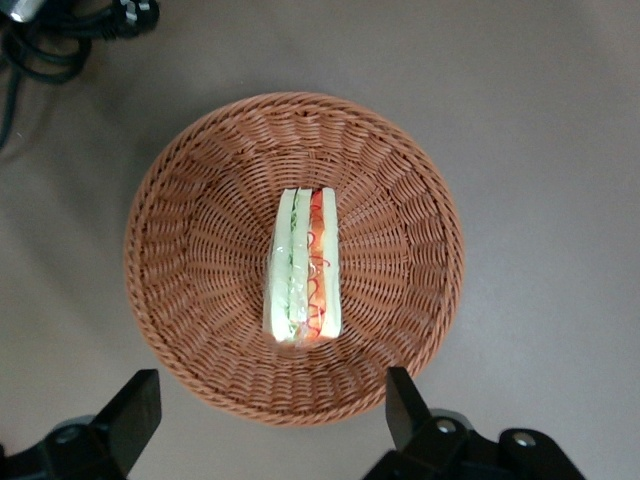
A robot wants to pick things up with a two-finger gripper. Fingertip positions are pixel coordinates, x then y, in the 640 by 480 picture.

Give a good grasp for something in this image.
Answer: [[244, 305], [357, 291]]

